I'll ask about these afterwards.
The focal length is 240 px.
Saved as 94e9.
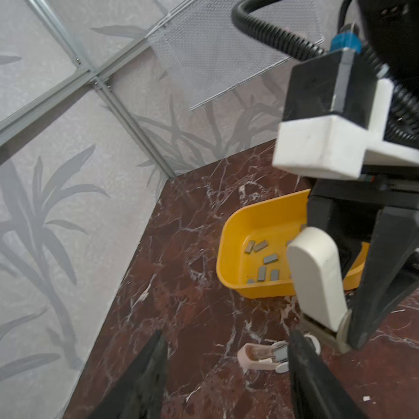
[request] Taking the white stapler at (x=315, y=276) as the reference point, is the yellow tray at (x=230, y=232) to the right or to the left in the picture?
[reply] Left
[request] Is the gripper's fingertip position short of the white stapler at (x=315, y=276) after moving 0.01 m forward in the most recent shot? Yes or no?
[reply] Yes
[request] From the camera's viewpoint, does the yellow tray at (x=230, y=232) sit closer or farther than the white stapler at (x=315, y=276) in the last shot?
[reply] Farther
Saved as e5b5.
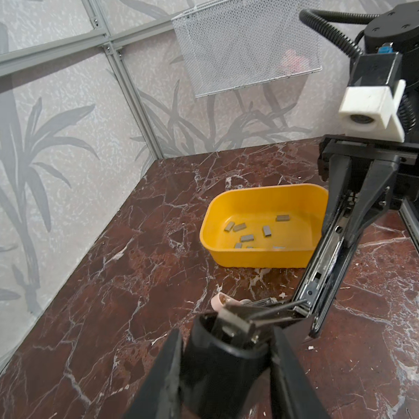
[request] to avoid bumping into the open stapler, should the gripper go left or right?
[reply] Left
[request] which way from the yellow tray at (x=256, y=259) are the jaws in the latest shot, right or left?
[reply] Left
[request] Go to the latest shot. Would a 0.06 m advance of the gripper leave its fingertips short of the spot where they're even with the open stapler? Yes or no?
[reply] Yes
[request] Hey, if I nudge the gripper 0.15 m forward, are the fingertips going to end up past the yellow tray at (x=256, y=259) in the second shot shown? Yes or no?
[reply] No
